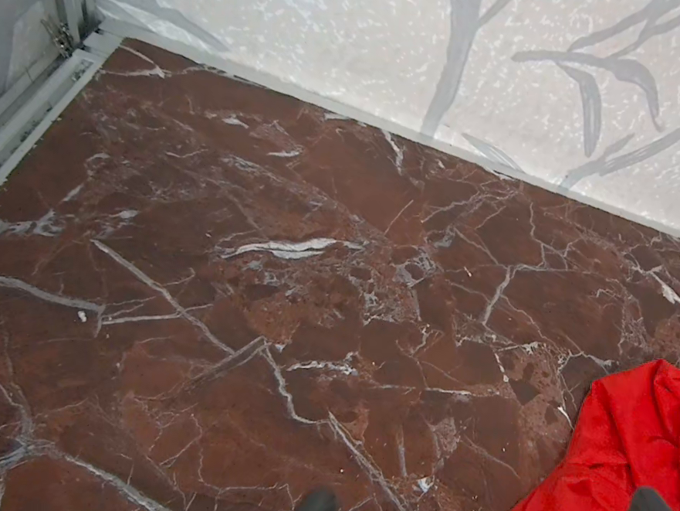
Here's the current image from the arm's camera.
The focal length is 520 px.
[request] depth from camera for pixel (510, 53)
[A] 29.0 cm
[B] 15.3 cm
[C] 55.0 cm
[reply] C
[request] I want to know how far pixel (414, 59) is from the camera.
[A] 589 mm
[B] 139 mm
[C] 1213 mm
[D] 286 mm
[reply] A
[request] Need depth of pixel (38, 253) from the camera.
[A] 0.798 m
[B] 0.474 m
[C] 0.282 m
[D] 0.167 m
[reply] B
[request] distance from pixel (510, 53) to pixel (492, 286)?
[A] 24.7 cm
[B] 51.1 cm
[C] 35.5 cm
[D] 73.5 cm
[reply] A
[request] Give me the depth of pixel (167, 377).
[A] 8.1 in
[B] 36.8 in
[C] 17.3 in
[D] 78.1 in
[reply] C
